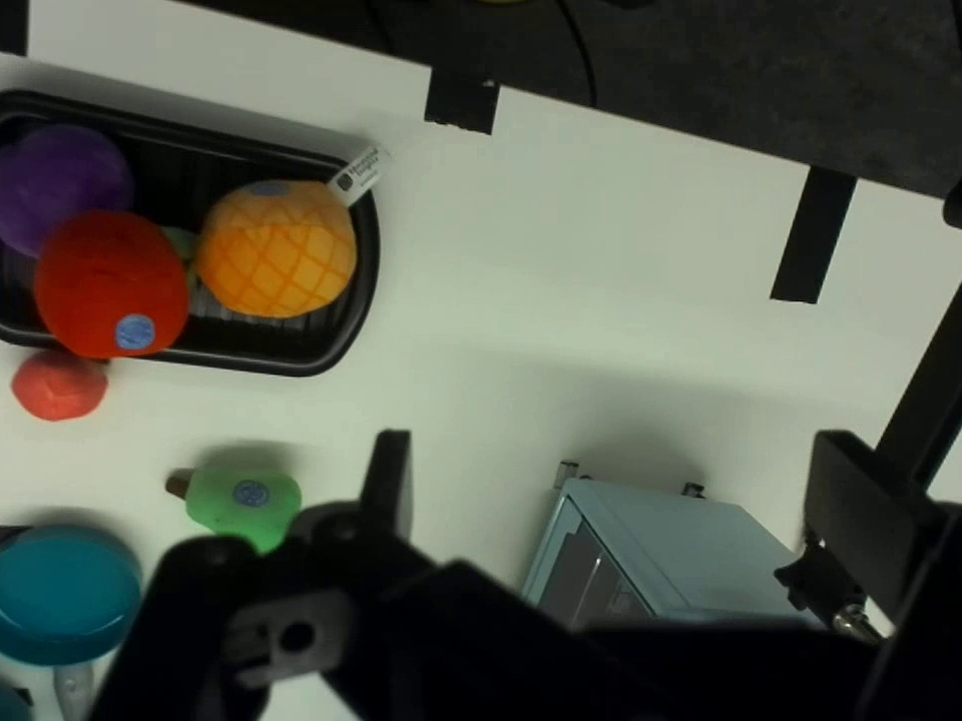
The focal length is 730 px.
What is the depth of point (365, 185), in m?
0.48
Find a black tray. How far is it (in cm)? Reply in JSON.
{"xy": [191, 163], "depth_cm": 47.2}
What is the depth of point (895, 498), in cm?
12.7
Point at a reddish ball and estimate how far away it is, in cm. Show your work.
Pixel: (111, 291)
Edges: (103, 212), (117, 355)
Apparent span = √((117 − 103)² + (355 − 212)²) = 144 px
Actual span ≈ 7.8 cm
Depth = focal length × actual span / apparent span = 730 × 7.8 / 144 = 39.5 cm
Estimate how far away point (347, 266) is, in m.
0.46
